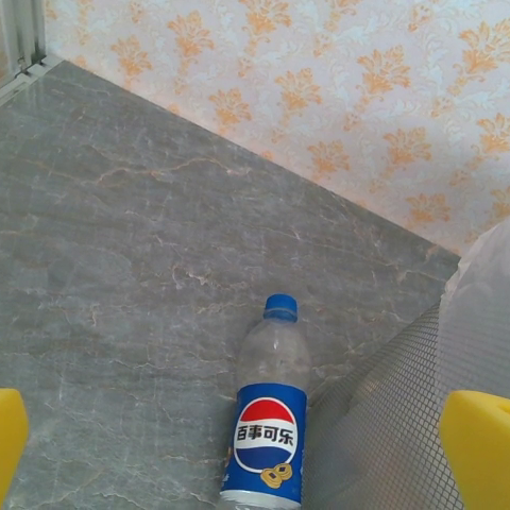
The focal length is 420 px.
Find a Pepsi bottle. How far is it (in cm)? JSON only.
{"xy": [261, 478], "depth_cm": 27.9}
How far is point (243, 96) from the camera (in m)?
0.515
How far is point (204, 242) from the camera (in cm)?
44.8
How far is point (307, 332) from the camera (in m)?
0.423
